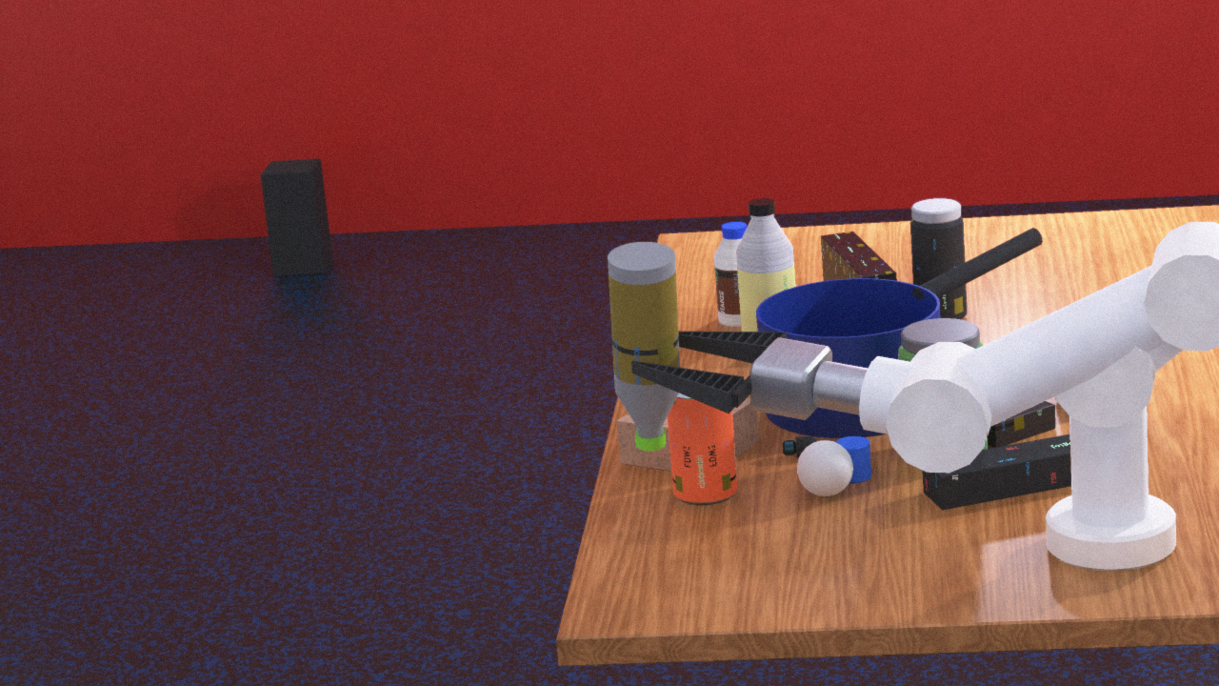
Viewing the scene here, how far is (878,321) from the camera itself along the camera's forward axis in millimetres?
3064

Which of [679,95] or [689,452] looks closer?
[689,452]

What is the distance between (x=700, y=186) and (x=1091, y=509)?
3.341m

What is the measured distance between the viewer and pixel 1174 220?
3.547 metres

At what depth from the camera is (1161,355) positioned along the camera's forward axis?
2.489 metres

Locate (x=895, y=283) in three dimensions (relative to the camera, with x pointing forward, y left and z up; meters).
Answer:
(3.038, -0.319, 0.066)

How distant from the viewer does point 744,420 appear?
289.3cm

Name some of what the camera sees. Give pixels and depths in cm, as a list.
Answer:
- can (701,453): 274.9 cm
- bottle (644,332): 260.1 cm

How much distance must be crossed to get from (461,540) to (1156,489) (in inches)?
69.81

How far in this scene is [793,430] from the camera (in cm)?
294.2

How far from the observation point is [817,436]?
292.5 centimetres

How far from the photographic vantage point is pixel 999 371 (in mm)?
2476

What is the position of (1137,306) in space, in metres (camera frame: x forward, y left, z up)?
(2.460, -0.477, 0.033)

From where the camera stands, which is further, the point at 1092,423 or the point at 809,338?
the point at 809,338

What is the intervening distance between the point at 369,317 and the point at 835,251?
2312 millimetres

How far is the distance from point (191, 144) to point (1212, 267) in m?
3.832

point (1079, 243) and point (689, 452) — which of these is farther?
point (1079, 243)

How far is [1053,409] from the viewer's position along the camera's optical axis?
2.882 metres
